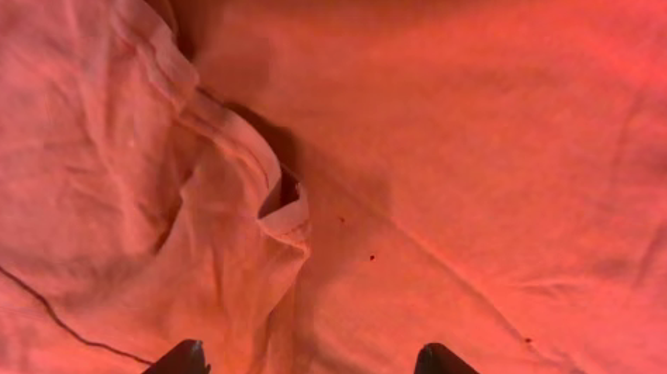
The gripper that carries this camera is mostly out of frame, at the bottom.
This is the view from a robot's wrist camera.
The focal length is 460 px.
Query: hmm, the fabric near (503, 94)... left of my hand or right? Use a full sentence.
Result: The fabric near (503, 94) is positioned to the gripper's right.
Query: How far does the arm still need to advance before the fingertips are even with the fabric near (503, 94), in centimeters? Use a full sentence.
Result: Moving straight along its axis, the tool tip reaches the level of the fabric near (503, 94) after 9.6 cm.
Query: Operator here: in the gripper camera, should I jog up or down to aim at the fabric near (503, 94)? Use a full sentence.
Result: In the gripper's camera frame, the direction toward the fabric near (503, 94) is up.
